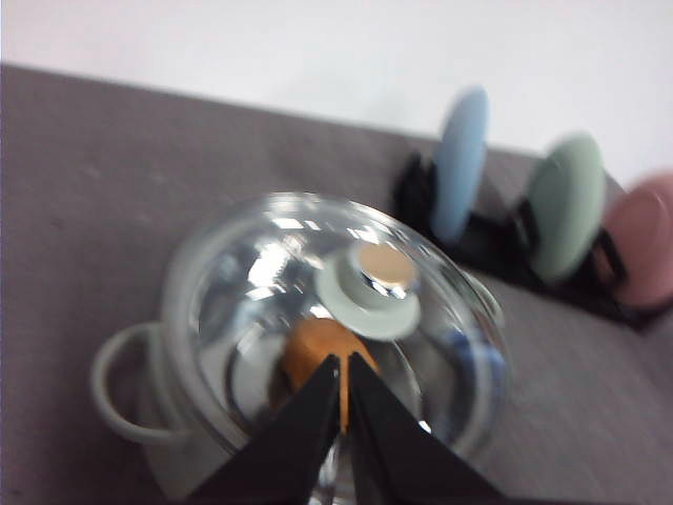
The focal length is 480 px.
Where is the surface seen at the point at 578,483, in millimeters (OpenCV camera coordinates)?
(228, 231, 478)

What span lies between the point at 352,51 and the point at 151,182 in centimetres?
38.0

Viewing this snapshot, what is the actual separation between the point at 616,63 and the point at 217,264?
0.93 m

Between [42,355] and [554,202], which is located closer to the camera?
[42,355]

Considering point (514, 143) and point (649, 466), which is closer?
point (649, 466)

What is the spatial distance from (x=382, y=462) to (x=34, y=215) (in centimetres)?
50.2

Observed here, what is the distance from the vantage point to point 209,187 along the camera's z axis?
1.918 ft

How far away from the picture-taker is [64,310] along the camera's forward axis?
0.41 m

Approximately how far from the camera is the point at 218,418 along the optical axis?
25.0cm

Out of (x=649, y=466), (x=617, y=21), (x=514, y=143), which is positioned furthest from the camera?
(x=514, y=143)

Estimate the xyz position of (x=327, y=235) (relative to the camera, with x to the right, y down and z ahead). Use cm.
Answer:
(-1.9, -1.4, 40.6)

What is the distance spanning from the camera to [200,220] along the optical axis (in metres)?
0.54

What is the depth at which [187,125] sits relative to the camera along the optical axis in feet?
2.16

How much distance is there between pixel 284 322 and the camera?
1.387ft

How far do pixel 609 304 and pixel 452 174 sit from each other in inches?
13.04

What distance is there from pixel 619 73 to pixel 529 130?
0.20 metres

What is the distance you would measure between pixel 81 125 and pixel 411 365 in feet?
1.58

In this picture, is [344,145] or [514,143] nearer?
[344,145]

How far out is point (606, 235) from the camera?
0.71m

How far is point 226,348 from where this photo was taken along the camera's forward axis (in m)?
0.38

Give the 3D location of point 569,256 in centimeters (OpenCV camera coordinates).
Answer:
(27.0, 0.5, 59.2)

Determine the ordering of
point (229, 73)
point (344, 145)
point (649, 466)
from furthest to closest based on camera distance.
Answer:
point (344, 145) → point (229, 73) → point (649, 466)

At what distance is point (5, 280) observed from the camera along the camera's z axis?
1.340 ft
